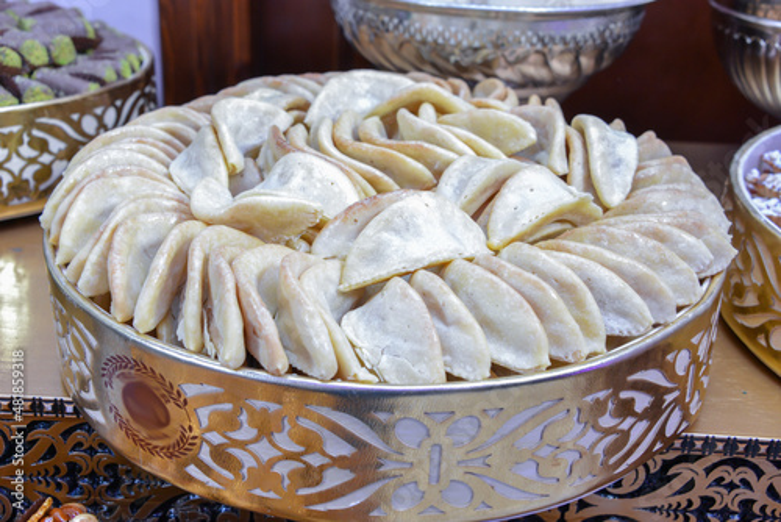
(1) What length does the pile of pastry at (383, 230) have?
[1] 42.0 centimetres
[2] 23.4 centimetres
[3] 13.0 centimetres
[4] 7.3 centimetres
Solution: [1]
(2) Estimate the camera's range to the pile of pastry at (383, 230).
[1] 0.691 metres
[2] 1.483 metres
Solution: [1]
